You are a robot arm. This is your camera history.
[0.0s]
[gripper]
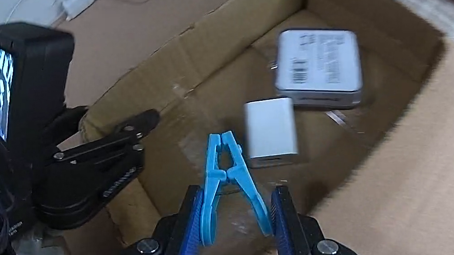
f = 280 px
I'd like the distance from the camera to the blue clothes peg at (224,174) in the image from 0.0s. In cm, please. 12.0 centimetres
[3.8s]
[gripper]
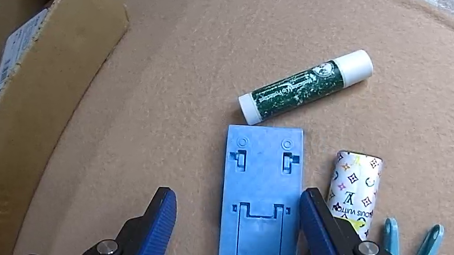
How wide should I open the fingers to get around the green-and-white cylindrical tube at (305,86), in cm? 1.6 centimetres
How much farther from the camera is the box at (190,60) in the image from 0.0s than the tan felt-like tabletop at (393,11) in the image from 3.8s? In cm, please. 9.7 centimetres
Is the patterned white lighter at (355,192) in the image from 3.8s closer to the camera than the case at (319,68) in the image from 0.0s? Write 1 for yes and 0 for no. 1
